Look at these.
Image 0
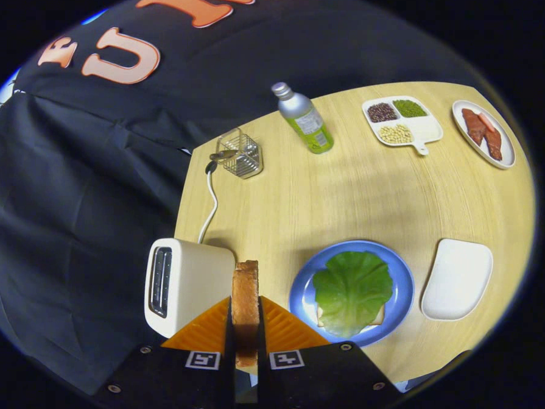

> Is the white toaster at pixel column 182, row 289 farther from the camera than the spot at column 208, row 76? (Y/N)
N
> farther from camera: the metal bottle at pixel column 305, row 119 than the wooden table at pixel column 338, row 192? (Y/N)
N
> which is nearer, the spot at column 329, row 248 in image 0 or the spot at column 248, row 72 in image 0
Of the two, the spot at column 329, row 248 in image 0 and the spot at column 248, row 72 in image 0, the one nearest the camera is the spot at column 329, row 248 in image 0.
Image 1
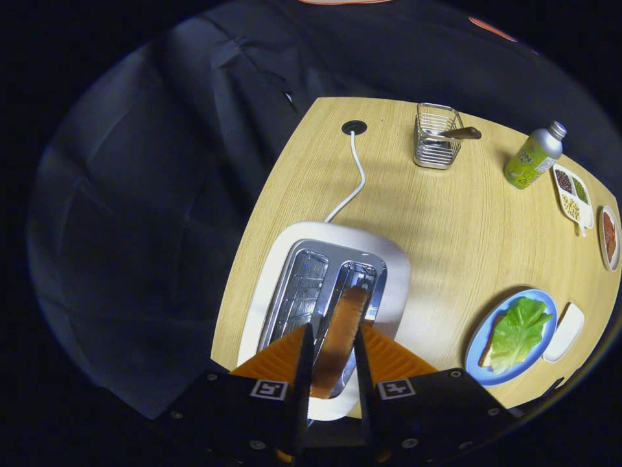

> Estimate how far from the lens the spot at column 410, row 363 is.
In this image, the depth of the spot at column 410, row 363 is roughly 7.7 centimeters.
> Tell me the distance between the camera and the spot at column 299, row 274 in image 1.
The camera sees the spot at column 299, row 274 in image 1 at a depth of 19.9 centimeters.
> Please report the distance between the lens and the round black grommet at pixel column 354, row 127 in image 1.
Relative to the camera, the round black grommet at pixel column 354, row 127 in image 1 sits at a depth of 42.5 centimeters.
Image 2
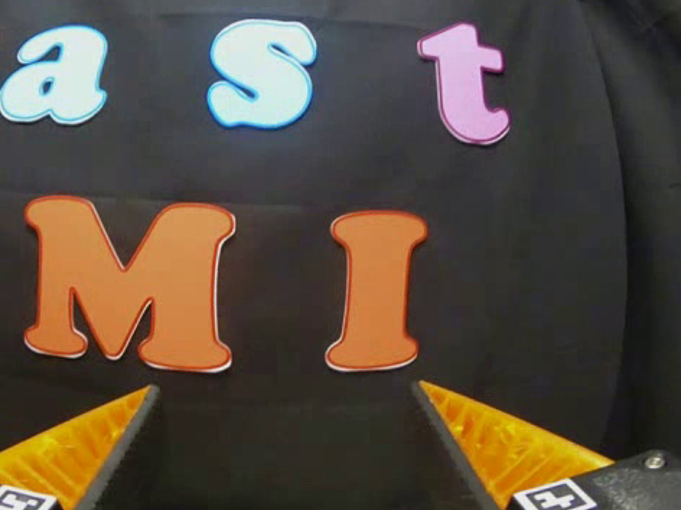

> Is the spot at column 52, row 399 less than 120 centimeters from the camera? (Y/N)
Y
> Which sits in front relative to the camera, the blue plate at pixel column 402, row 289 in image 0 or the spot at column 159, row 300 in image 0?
Depth-wise, of the blue plate at pixel column 402, row 289 in image 0 and the spot at column 159, row 300 in image 0, the nearer is the blue plate at pixel column 402, row 289 in image 0.
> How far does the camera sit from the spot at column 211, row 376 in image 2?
The camera sees the spot at column 211, row 376 in image 2 at a depth of 71.9 centimeters.
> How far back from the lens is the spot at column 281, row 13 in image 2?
The spot at column 281, row 13 in image 2 has a depth from the camera of 78.3 centimeters.
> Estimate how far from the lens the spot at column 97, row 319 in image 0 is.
The distance between the lens and the spot at column 97, row 319 in image 0 is 43.0 centimeters.
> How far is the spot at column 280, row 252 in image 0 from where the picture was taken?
The spot at column 280, row 252 in image 0 is at a depth of 38.4 centimeters.
